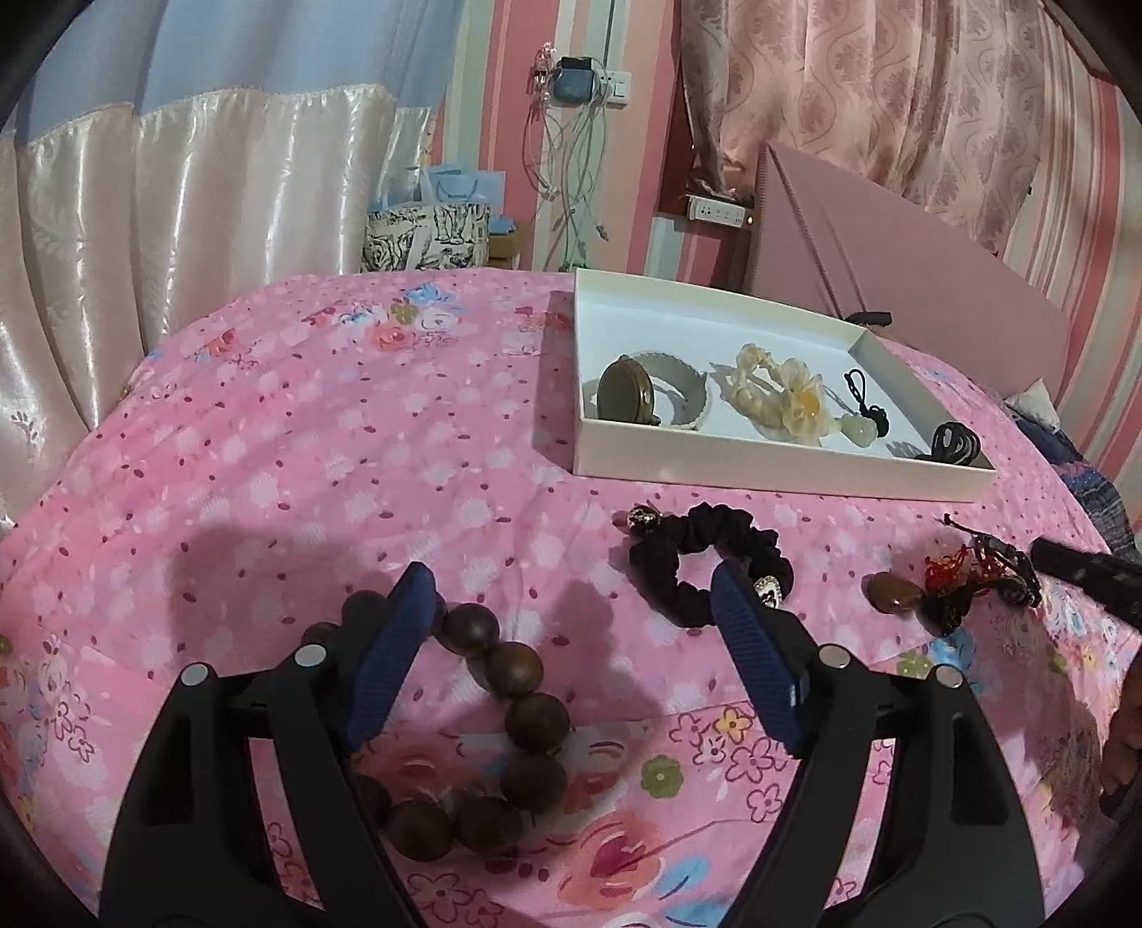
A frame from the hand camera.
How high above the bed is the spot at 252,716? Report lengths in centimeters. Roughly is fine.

6 centimeters

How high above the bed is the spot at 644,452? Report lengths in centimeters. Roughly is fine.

2 centimeters

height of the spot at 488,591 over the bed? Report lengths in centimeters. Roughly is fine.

0 centimeters

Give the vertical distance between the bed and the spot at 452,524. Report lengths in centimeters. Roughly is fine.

0 centimeters

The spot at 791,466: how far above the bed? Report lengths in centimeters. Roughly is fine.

2 centimeters

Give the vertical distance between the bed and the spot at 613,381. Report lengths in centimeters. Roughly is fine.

3 centimeters

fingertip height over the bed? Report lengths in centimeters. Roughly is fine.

3 centimeters

